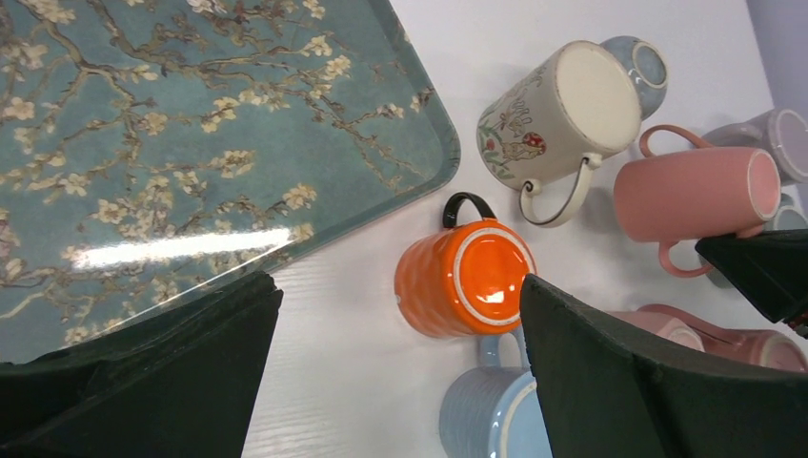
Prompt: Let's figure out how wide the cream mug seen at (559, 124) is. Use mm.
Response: 100 mm

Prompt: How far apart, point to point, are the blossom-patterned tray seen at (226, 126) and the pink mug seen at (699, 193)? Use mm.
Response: 377 mm

